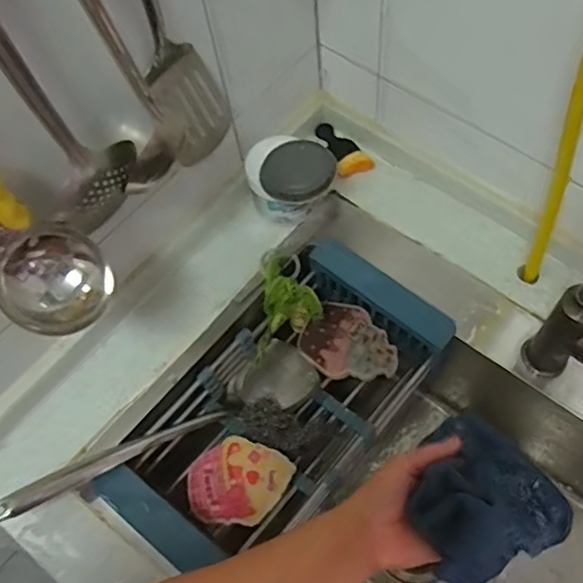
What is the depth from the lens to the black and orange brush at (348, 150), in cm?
74.4
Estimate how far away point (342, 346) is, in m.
0.686
